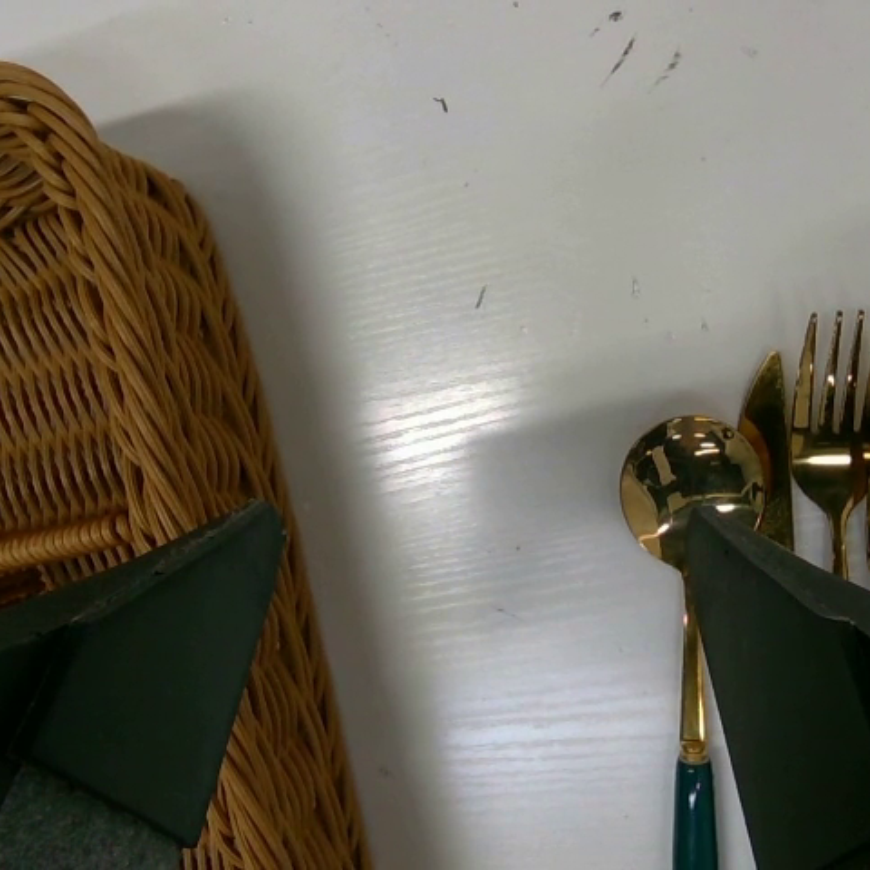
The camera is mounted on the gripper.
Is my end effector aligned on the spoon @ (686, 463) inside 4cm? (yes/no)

No.

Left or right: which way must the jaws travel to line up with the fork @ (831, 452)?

Should be right.

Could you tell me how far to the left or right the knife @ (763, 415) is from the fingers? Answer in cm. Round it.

8cm to the right, more or less.

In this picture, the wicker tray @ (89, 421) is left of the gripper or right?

Looks like left.

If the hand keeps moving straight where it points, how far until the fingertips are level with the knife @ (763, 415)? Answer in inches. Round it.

About 2in.

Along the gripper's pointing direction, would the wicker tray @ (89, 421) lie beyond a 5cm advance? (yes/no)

Yes.

